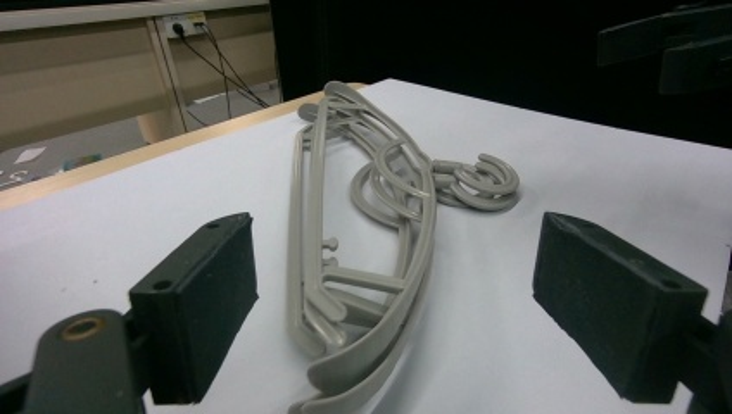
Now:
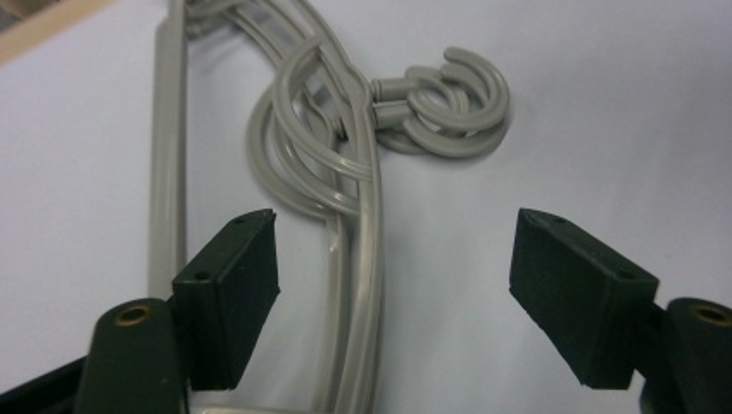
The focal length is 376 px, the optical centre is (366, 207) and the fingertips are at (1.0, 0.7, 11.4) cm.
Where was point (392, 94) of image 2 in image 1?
[445, 169]
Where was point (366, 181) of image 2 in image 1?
[427, 201]
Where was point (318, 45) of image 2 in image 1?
[400, 144]
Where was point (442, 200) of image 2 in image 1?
[474, 230]
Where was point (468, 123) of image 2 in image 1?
[492, 189]
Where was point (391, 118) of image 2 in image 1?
[443, 182]
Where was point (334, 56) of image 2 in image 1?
[410, 148]
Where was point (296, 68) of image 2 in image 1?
[386, 152]
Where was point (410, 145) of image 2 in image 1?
[453, 200]
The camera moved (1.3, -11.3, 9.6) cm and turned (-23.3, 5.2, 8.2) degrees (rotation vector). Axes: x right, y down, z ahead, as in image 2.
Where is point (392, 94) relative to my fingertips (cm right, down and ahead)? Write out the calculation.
Match in image 1: (445, 169)
Lens distortion: small
Without the rotation = (445, 169) rotated by (23.3, -5.2, -8.2) degrees = (399, -10)
Disparity in y = -10 - 94 = -104 px
Pixels from centre = -10 - 207 = -217 px
Depth = (focal length * move down - pixels from centre * move ahead) / disparity = (376 * (-11.3) - (-217) * 9.6) / (-104) = (-4248.8 - (-2083.2)) / (-104) = -2165.6 / (-104) = 20.8 cm
Right of the camera = (x - centre x) * depth / focal length = (392 - 366) * 20.8 / 376 = 1.4 cm
Down from the camera = (y - centre y) * depth / focal length = (94 - 207) * 20.8 / 376 = -6.3 cm
From the fingertips = (right, down, depth) - fingertips = (1.4, -6.3, 20.8) - (1.0, 0.7, 11.4) = (0.4, -7.0, 9.4) cm
Between the fingers? no
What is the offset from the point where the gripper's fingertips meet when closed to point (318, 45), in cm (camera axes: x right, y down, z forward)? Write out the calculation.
Match in image 1: (400, 144)
Lens distortion: small
Without the rotation = (400, 144) rotated by (23.3, -5.2, -8.2) degrees = (345, -37)
Disparity in y = -37 - 45 = -82 px
Pixels from centre = -37 - 207 = -244 px
Depth = (focal length * move down - pixels from centre * move ahead) / disparity = (376 * (-11.3) - (-244) * 9.6) / (-82) = (-4248.8 - (-2342.4)) / (-82) = -1906.4 / (-82) = 23.2 cm
Right of the camera = (x - centre x) * depth / focal length = (318 - 366) * 23.2 / 376 = -3.0 cm
Down from the camera = (y - centre y) * depth / focal length = (45 - 207) * 23.2 / 376 = -10.0 cm
From the fingertips = (right, down, depth) - fingertips = (-3.0, -10.0, 23.2) - (1.0, 0.7, 11.4) = (-4.0, -10.7, 11.8) cm
Between the fingers? no
